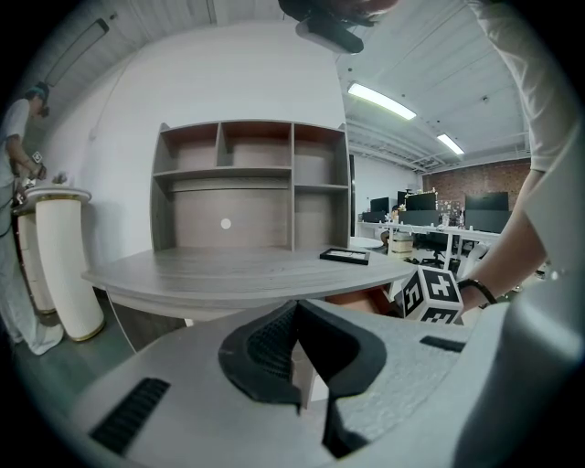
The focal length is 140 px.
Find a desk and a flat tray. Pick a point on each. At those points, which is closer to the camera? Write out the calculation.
Desk: pixel (229, 270), depth ~ 34.6 cm
Flat tray: pixel (345, 257), depth ~ 41.8 cm
Depths: 34.6 < 41.8
Closer: desk
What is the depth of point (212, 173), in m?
0.507
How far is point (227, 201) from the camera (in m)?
0.610
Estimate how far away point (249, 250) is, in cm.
56.1
